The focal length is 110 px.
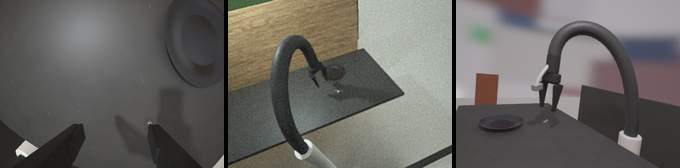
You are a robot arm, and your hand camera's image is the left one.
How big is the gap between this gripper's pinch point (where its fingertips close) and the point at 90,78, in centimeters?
10.6

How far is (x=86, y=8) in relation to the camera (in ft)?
0.508

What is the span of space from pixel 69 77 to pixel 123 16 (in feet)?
0.427

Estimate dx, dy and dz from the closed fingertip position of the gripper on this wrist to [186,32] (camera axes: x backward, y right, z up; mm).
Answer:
(-52, 120, 130)

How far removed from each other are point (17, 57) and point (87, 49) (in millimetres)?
164

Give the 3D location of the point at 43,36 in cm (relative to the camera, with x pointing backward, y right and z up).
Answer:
(-16.9, -12.6, 8.4)

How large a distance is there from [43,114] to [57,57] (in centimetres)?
11.9

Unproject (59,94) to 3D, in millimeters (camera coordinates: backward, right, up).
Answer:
(-189, -94, -18)

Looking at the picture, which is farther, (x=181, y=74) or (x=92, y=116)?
(x=92, y=116)

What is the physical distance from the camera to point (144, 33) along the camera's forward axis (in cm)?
15.8

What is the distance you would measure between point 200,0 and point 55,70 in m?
0.290

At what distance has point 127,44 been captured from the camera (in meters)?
0.164

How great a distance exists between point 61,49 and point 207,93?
28.2 centimetres

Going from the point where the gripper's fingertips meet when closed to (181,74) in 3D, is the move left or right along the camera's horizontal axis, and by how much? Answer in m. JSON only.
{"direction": "right", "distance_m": 0.102}

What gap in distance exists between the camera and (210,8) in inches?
4.70

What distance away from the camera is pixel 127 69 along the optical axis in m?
0.172

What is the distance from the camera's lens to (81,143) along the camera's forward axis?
0.087m

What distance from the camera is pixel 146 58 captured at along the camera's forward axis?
0.545 feet

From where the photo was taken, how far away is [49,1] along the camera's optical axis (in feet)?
0.503

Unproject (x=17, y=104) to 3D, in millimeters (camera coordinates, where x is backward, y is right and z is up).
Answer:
(-206, -229, -49)

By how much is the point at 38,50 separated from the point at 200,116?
1.141 ft

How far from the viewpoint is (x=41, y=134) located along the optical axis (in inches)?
8.54

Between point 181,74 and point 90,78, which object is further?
point 90,78
